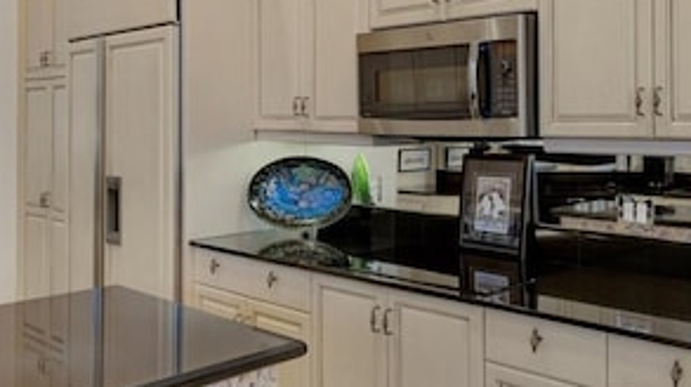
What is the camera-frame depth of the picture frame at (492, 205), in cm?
272.7
